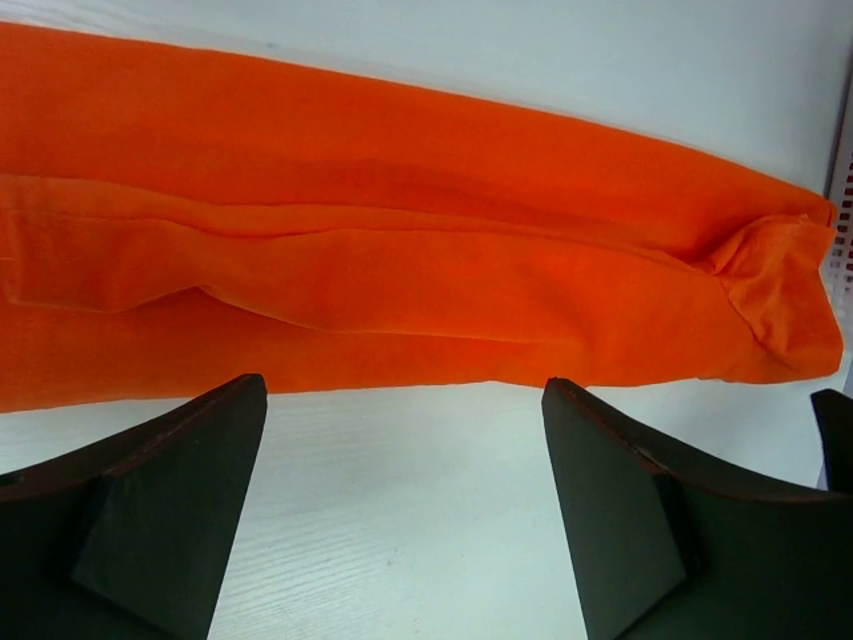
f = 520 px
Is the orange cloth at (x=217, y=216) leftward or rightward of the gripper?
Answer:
left
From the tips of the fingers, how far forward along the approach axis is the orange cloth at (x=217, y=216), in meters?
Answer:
0.058 meters
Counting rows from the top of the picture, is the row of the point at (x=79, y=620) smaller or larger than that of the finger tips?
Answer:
larger
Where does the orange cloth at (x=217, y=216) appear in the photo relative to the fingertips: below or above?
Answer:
above
